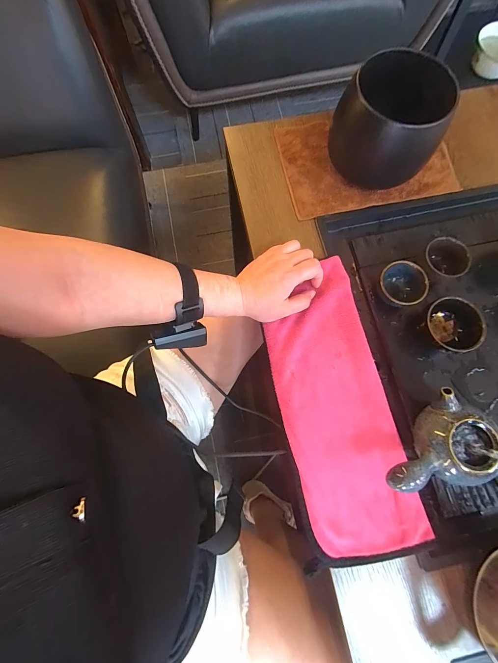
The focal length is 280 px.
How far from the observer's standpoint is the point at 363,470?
0.350m

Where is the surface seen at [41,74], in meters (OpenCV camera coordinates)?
(-0.427, -0.531, 0.586)

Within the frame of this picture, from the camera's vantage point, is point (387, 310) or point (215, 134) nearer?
point (387, 310)

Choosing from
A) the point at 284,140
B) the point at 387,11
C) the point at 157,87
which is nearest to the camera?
the point at 284,140

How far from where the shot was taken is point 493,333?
406mm

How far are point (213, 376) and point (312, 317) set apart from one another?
7.46 inches

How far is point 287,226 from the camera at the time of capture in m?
0.441

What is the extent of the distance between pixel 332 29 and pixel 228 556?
133.5cm

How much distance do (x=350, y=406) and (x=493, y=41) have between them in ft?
4.846

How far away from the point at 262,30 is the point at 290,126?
64.6 centimetres

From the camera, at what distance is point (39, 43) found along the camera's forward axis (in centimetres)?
53.7

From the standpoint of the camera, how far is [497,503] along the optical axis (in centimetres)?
35.4

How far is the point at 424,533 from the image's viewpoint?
330 millimetres

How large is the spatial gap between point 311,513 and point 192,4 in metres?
1.195

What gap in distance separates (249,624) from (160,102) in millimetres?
1539

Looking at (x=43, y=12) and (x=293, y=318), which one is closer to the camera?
(x=293, y=318)

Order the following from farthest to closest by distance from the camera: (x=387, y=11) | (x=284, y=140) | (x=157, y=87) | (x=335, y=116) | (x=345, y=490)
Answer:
(x=157, y=87)
(x=387, y=11)
(x=284, y=140)
(x=335, y=116)
(x=345, y=490)

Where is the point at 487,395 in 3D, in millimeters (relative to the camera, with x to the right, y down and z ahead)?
(324, 88, 387)

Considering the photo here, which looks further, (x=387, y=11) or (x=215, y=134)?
(x=215, y=134)

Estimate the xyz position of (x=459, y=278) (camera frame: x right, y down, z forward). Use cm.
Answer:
(31.3, -7.8, 42.3)

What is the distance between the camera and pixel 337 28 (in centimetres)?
84.0

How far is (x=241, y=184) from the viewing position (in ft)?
1.503

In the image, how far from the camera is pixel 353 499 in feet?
1.126
